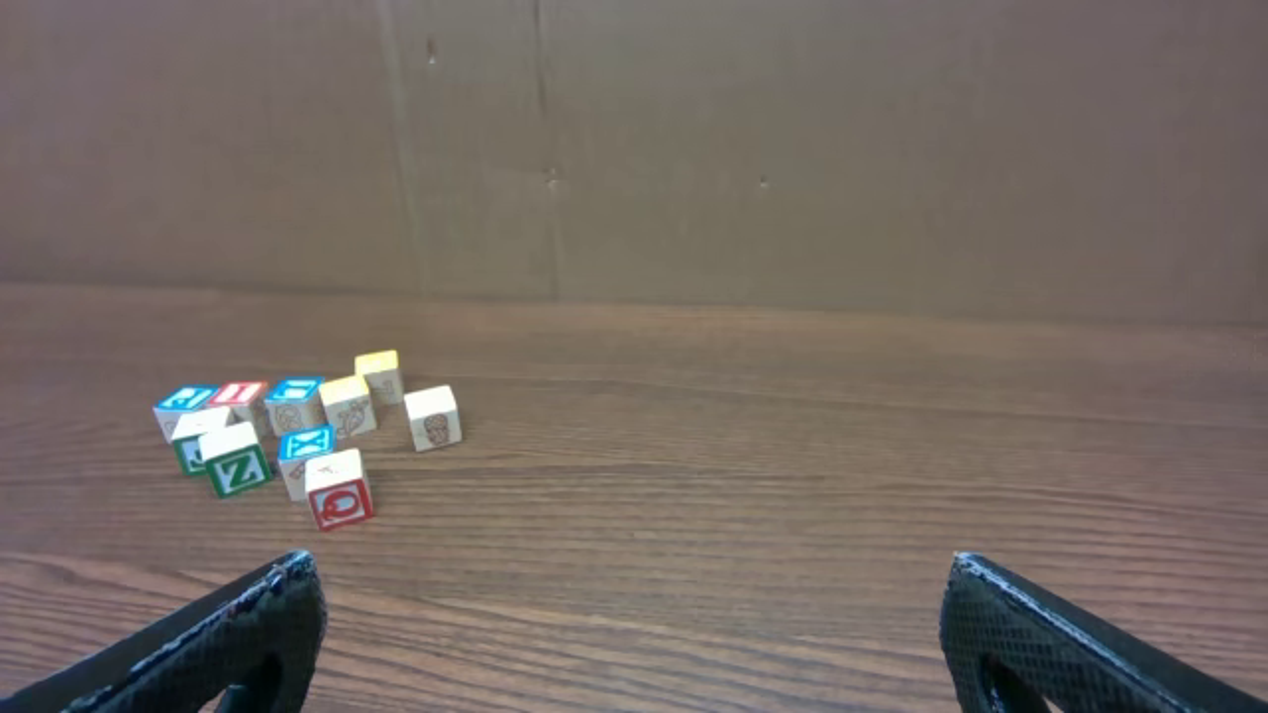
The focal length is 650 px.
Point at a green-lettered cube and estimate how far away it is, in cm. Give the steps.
Pixel: (234, 464)
Edge pixels: (223, 429), (245, 490)
Size in the image = √((245 − 223)² + (490 − 429)²) = 65 px
Actual size ≈ 4.0 cm
Distance = focal length × actual size / size in the image = 650 × 4.0 / 65 = 40.0 cm
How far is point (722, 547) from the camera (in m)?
0.343
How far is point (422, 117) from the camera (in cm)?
58.8
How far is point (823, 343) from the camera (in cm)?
55.3
